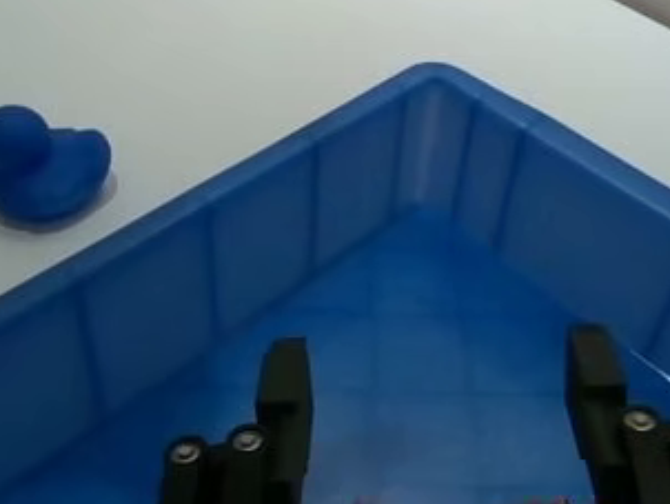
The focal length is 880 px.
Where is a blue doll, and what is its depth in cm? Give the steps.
Position in the image: (41, 167)
Endpoints: (15, 227), (49, 124)
Size in pixels = √((49 - 15)² + (227 - 124)²) = 108 px
Real size ≈ 4.3 cm
Depth = focal length × real size / size in pixels = 880 × 4.3 / 108 = 35.0 cm
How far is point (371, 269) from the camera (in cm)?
34.5
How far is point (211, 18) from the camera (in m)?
0.482
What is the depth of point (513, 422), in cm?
30.1
